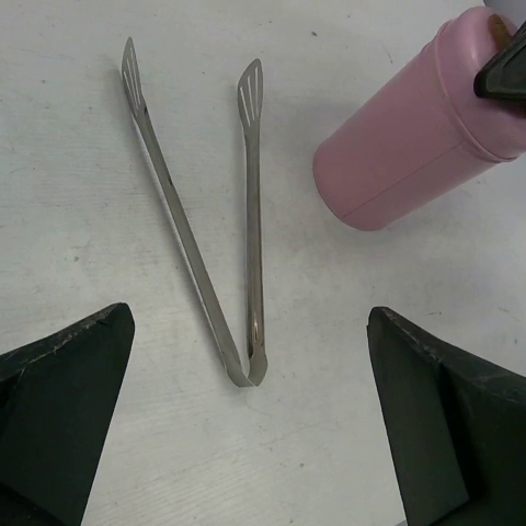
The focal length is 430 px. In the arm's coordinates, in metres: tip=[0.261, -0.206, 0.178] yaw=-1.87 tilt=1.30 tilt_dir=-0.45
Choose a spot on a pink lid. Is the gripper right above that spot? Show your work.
Pink lid: at (499, 126)
Where the gripper would land: (137, 373)
Offset right in the image ~ 0.170 m
Offset up in the image ~ 0.142 m
Image right, in the arm's axes = (cos(yaw), sin(yaw)) = (cos(-1.87), sin(-1.87)) = (-0.295, -0.956)
Image up, in the arm's axes = (-sin(yaw), cos(yaw)) = (0.956, -0.295)
Move = offset right * image right + offset up * image up = 0.170 * (-0.295, -0.956) + 0.142 * (0.956, -0.295) = (0.086, -0.204) m
New position = tip + move = (0.261, -0.206) + (0.086, -0.204) = (0.347, -0.410) m
Length of the move = sqrt(0.086**2 + (-0.204)**2) = 0.221 m
Lined up (within 0.02 m)? 0.221 >= 0.02, so no
